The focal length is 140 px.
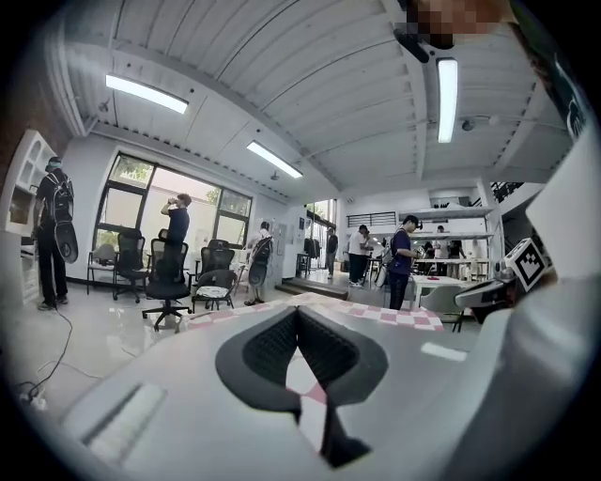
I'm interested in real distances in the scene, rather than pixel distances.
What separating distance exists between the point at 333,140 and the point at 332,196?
191.9cm

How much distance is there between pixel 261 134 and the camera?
79.31 inches

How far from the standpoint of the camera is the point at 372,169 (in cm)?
264.1

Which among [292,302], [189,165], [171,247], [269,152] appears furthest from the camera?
[189,165]

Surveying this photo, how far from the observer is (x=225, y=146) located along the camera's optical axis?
226.4 centimetres

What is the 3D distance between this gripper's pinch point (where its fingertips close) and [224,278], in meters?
2.029

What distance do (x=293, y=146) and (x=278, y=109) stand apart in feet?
2.181

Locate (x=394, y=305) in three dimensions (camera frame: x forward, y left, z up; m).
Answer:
(1.646, -1.369, -0.950)

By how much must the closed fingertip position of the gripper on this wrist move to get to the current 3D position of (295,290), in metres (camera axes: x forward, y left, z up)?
(3.284, 0.060, -1.256)

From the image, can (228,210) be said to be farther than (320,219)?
No

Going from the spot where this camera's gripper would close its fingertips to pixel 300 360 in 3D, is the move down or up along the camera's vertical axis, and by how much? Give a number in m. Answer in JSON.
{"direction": "down", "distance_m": 0.221}

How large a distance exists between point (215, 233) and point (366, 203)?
5028 millimetres

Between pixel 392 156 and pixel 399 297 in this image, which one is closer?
pixel 399 297

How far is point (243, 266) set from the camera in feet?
8.765

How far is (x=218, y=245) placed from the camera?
197.3 cm

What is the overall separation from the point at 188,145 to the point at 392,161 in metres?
4.028

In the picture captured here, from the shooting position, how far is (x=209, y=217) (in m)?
3.104

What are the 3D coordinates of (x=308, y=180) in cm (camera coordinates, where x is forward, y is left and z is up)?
(343.4, -28.1, 146.4)

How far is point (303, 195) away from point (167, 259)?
3812 millimetres

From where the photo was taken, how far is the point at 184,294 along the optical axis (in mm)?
1318

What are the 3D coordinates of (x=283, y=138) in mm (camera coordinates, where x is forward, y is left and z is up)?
(1953, 224, 1575)

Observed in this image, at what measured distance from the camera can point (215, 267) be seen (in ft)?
6.561

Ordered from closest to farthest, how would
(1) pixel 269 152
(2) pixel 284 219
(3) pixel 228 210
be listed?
(1) pixel 269 152 → (3) pixel 228 210 → (2) pixel 284 219

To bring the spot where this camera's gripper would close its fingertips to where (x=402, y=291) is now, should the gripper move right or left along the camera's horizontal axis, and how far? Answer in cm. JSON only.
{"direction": "right", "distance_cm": 143.5}

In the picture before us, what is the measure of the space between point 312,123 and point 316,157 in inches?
32.22

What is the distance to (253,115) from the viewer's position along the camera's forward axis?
4.903 feet

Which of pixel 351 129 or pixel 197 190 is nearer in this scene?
pixel 351 129
